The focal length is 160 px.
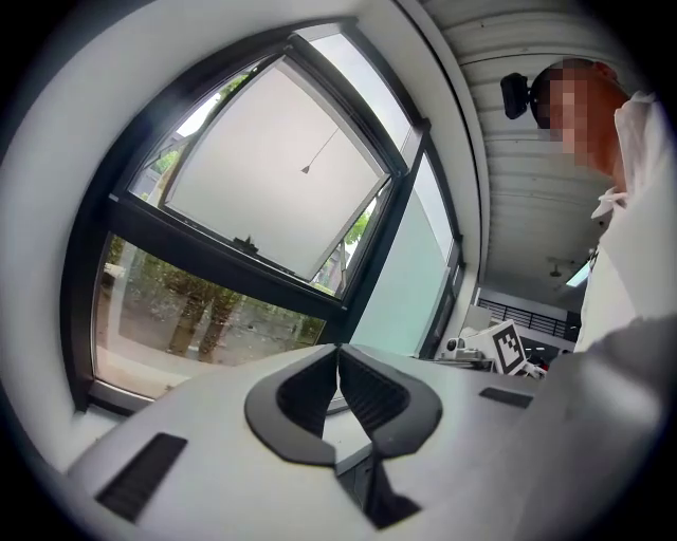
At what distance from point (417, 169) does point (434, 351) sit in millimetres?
2767

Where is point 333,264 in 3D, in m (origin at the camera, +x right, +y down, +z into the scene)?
(-0.017, -0.025, 0.874)

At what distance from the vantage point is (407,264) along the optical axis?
114.9cm

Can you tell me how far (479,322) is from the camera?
203.5 cm

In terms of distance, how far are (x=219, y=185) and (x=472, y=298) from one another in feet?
11.529

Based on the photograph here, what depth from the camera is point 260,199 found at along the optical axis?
62.0 cm

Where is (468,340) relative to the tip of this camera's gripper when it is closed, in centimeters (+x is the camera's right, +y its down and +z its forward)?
(17.8, 4.9, 6.8)

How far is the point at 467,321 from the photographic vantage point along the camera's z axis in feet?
7.179

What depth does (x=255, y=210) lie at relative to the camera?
63.2 centimetres

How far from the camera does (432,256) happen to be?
145.5cm

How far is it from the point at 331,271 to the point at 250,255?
1.383 ft

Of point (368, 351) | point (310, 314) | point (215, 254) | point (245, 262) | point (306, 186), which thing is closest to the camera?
point (368, 351)

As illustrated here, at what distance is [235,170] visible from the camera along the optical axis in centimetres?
51.8

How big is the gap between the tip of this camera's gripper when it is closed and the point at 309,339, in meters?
0.704

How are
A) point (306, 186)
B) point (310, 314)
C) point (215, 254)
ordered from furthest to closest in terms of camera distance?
point (306, 186) → point (310, 314) → point (215, 254)

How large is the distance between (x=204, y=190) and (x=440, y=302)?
242.6cm

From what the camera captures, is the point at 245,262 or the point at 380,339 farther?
the point at 380,339

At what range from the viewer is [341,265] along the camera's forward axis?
2.585ft

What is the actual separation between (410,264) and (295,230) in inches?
35.64

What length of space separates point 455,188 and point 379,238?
142.6 cm

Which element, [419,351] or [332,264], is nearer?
[332,264]

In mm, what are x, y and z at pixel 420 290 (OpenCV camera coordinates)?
(805, 201, 1429)

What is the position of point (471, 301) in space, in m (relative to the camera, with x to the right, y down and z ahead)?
(2.384, 0.577, 2.320)

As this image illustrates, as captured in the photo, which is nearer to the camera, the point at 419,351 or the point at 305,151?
the point at 305,151

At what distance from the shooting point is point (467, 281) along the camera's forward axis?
2455 mm

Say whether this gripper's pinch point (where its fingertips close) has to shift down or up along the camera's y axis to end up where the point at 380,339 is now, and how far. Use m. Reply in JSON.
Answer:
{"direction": "down", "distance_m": 0.481}

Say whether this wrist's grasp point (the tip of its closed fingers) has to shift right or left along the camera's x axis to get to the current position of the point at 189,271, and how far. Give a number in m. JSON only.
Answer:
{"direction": "left", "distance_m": 0.369}
